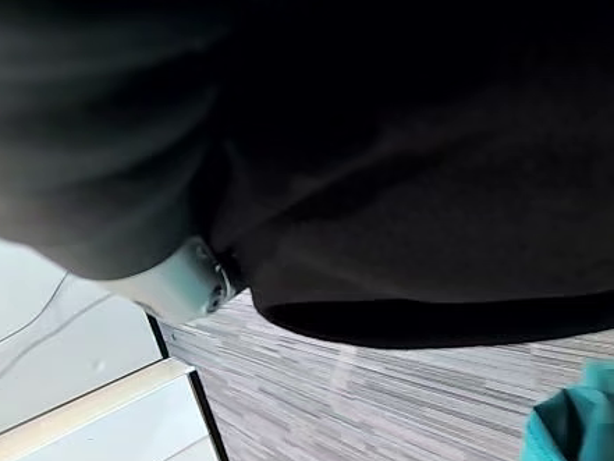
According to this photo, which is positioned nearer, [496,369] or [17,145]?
[17,145]

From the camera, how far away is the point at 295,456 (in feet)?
5.029

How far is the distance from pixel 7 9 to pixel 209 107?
6.8 cm

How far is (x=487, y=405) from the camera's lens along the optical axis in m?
0.824

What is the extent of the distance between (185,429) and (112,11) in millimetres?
2286

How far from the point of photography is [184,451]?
6.572ft

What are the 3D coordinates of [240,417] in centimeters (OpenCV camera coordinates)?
(-31.1, 86.7, 187.0)

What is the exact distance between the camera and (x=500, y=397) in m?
0.797

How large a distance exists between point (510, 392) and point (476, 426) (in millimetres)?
140

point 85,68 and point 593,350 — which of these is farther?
point 593,350

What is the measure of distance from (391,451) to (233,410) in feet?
3.394

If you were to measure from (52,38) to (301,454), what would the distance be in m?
1.678

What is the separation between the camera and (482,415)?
83.9 cm

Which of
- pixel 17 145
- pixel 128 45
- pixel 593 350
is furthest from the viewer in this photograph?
pixel 593 350

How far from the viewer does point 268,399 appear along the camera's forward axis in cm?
159.7

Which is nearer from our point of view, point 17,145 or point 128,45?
point 128,45

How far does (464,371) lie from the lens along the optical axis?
851mm

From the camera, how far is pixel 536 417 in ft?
0.590

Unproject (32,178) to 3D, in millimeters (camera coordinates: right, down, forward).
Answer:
(-69, -13, 111)

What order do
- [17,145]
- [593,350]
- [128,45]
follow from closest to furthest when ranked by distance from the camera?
1. [128,45]
2. [17,145]
3. [593,350]

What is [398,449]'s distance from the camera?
1063 millimetres

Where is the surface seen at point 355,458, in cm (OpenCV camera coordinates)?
(15.2, 71.2, 123.0)
